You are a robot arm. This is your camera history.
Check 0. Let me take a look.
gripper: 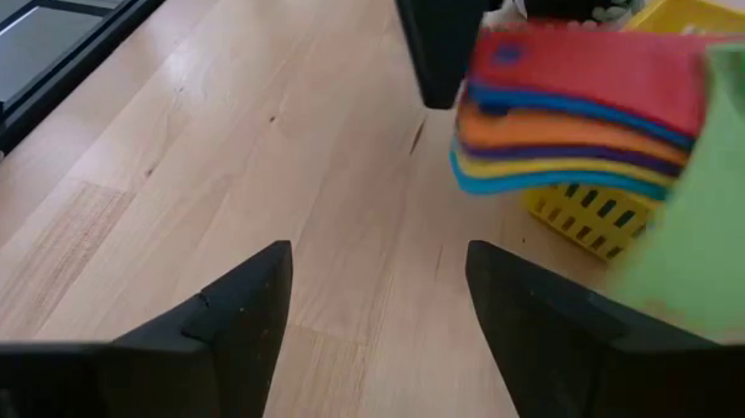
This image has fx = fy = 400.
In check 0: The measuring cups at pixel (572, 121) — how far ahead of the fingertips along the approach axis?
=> about 30 millimetres
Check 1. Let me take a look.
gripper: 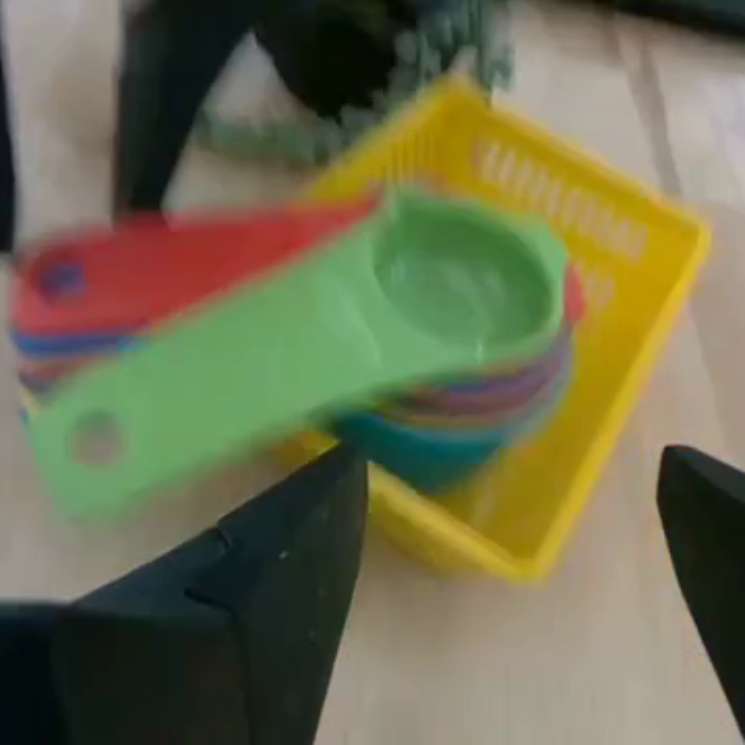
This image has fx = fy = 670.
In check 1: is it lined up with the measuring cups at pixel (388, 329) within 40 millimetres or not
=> yes
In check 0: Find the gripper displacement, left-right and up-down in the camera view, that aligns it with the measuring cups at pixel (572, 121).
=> 60 millimetres to the right, then 33 millimetres up
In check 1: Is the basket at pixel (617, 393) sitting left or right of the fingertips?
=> right
